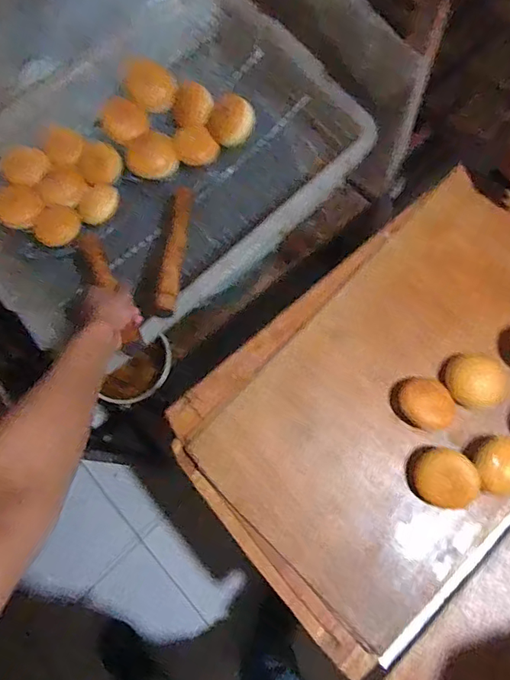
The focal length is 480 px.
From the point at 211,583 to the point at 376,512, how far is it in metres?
0.90

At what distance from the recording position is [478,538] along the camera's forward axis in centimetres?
71.2

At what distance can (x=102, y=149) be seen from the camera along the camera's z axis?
2.812 feet

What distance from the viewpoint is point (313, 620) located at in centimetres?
69.0

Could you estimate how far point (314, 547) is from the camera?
710 millimetres

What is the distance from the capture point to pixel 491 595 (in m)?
0.69

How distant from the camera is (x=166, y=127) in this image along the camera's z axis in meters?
0.87

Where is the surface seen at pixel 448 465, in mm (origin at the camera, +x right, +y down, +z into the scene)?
(273, 176, 678)

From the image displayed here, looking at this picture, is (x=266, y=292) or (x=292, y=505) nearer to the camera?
(x=292, y=505)

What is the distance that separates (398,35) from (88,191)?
2.114ft

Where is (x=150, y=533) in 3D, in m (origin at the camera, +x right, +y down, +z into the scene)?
(-0.314, 0.584, 1.470)

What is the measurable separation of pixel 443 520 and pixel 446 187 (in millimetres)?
566

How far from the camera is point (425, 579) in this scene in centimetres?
68.7

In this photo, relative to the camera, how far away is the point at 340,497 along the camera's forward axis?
724mm

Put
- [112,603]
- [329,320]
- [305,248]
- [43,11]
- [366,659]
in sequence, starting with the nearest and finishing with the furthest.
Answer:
1. [366,659]
2. [329,320]
3. [43,11]
4. [305,248]
5. [112,603]

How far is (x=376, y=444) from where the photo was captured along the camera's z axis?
2.444 ft

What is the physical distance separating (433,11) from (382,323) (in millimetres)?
518

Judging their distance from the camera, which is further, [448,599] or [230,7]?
[230,7]

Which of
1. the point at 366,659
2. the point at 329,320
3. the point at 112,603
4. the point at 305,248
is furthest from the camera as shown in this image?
the point at 112,603

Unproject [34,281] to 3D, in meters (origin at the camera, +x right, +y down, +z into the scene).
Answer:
(-0.387, -0.103, 0.845)

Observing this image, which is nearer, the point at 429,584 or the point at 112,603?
the point at 429,584

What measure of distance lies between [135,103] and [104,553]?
122.8cm

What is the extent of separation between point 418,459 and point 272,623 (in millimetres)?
865
